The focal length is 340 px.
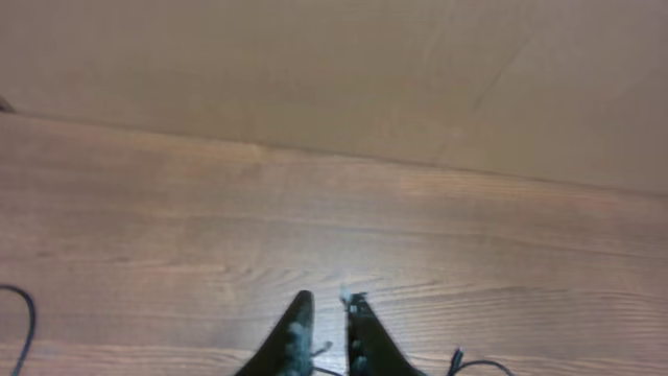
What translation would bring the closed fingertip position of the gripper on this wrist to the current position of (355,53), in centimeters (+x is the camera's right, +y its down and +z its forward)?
(3.2, -23.9, 42.0)

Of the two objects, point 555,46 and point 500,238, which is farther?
point 500,238

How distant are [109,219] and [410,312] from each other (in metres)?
0.519

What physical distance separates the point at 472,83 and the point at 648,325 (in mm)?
581

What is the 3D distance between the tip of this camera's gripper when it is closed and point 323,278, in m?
0.488

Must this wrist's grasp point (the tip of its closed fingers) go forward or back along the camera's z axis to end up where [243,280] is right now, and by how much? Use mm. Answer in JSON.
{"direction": "forward", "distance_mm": 446}

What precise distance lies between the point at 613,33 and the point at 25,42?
861mm

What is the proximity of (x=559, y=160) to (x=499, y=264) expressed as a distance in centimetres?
28.1

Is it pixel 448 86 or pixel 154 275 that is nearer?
pixel 154 275

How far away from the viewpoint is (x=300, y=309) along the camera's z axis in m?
0.082

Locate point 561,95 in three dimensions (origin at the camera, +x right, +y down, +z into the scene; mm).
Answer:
(390, -161, 580)

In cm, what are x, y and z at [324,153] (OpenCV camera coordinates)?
(-2.3, -7.4, 70.6)

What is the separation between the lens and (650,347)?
622 mm

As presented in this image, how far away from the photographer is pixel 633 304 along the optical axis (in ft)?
2.172

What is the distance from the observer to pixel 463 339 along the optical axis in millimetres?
561

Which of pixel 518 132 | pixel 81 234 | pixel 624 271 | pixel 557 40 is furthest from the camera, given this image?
pixel 624 271

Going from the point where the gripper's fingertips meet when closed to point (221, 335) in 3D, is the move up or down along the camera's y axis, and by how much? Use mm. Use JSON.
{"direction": "down", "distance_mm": 181}

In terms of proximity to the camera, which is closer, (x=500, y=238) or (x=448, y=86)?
(x=448, y=86)

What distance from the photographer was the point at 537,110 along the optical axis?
1.995 ft

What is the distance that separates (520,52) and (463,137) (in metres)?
0.192

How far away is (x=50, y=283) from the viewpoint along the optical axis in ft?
1.587

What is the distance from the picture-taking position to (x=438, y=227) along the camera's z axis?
66.7cm

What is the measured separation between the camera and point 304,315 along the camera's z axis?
77 millimetres

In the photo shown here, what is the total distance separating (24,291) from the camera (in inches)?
18.59

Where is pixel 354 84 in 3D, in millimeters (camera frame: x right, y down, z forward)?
(32, -173, 562)

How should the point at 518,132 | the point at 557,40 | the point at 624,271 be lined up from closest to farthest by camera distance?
the point at 557,40, the point at 518,132, the point at 624,271

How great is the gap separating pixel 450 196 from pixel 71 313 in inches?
26.62
